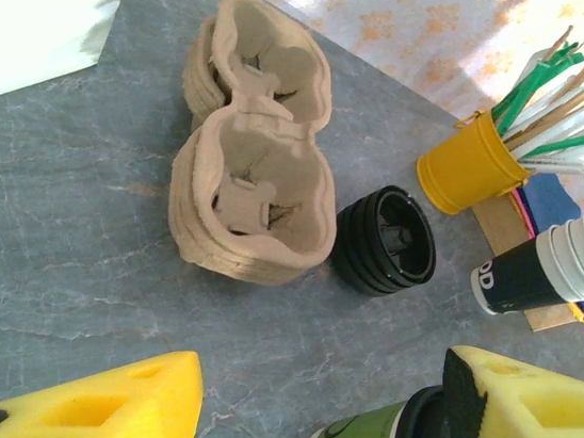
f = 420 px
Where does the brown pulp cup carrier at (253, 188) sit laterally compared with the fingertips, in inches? Left: 2 in.
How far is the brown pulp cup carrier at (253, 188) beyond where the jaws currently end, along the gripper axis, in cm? 22 cm.
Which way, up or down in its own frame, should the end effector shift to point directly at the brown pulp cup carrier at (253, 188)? Down.
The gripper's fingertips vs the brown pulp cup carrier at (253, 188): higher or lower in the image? Lower.
